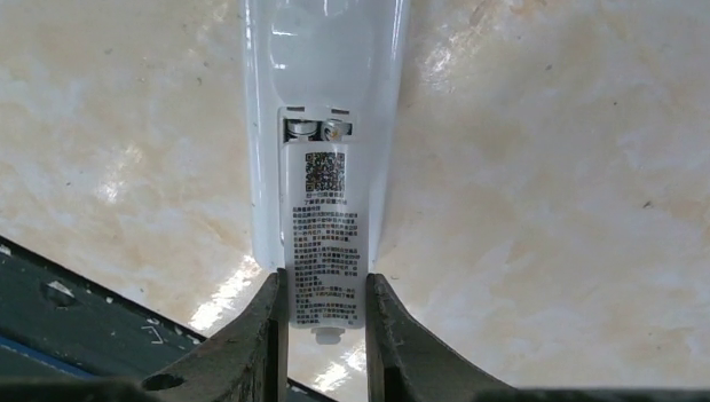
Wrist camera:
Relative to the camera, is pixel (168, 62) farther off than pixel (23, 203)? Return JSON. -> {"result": false}
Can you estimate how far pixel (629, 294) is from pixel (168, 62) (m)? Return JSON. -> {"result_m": 0.214}
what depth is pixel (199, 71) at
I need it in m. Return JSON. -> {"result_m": 0.166}
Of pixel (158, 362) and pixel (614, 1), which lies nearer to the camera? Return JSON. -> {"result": "pixel (614, 1)"}
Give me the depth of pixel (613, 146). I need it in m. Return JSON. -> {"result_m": 0.180}
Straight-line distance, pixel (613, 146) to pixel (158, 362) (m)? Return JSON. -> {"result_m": 0.236}
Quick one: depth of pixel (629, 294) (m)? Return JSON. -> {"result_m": 0.224}
